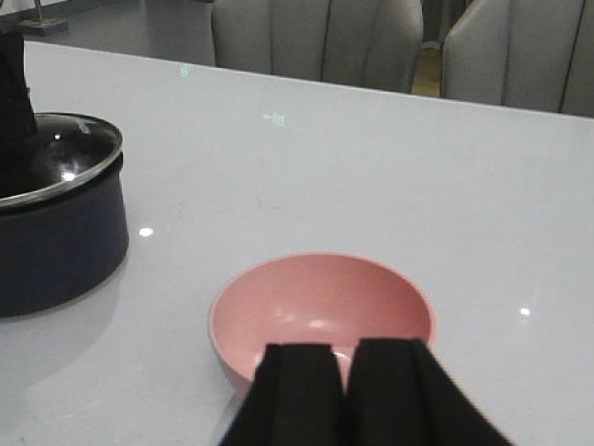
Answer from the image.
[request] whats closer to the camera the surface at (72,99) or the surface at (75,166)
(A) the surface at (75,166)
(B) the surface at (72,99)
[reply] A
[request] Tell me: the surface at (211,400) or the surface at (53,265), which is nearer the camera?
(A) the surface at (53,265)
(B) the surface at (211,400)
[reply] B
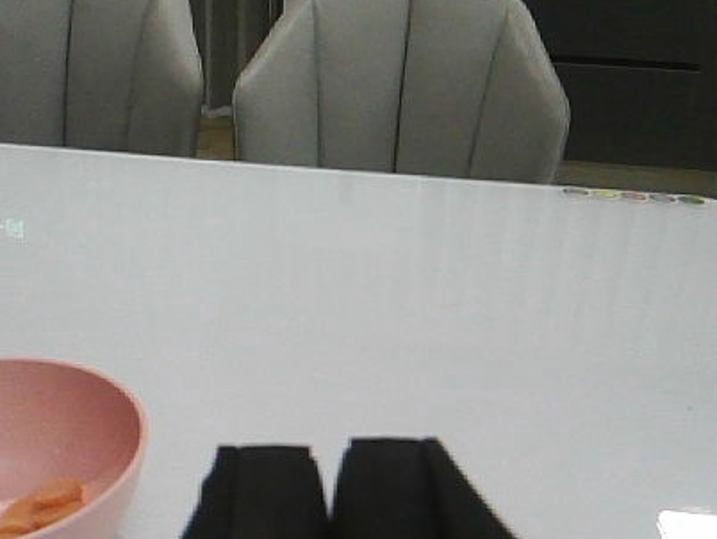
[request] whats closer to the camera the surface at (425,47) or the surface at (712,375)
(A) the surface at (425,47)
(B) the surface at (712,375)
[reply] B
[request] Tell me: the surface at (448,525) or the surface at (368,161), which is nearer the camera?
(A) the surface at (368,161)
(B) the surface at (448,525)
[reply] B
